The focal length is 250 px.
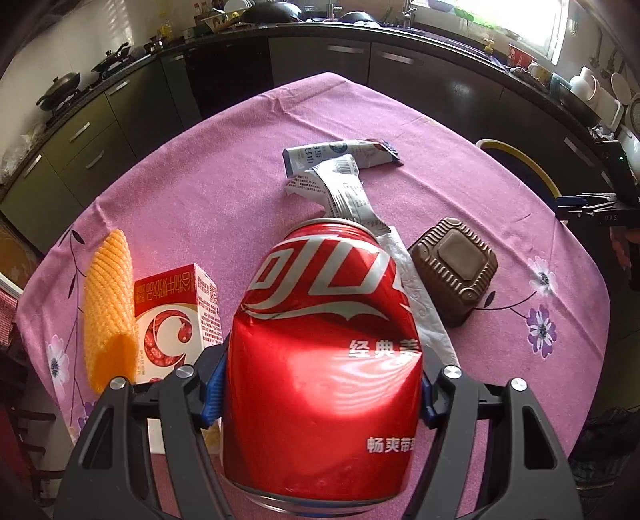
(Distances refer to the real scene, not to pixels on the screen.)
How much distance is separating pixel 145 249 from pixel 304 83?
32.1 cm

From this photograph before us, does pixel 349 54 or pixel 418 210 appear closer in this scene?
pixel 418 210

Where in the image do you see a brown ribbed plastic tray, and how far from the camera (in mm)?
(454, 269), 145 mm

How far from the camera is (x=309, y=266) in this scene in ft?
0.28

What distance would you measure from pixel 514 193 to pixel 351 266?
0.28 meters

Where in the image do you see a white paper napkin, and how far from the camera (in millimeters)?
(420,304), 144 millimeters

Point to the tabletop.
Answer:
(248, 131)

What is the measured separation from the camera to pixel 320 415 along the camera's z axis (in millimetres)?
62

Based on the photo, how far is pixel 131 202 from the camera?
21.2 cm

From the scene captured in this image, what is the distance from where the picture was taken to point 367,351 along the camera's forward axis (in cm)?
7.7

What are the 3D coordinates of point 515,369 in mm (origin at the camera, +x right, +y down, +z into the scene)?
(154, 83, 132)

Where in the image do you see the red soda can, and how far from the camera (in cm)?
(324, 360), 7.4 cm

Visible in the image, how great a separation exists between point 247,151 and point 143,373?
24.2 centimetres

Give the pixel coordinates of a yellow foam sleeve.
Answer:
[107,304]

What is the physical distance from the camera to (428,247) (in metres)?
0.15

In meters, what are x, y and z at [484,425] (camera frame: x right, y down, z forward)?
(0.118, 0.115, 0.115)

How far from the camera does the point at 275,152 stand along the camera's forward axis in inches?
9.78

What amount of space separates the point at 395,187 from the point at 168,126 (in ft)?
5.47

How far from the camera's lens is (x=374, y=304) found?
0.264 feet

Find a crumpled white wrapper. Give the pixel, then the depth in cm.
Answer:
(340, 191), 15.9 cm

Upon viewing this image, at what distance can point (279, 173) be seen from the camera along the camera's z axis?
23.0 centimetres

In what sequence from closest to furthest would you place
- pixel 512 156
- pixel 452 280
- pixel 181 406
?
pixel 181 406, pixel 452 280, pixel 512 156

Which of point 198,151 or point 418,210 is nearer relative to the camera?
point 418,210
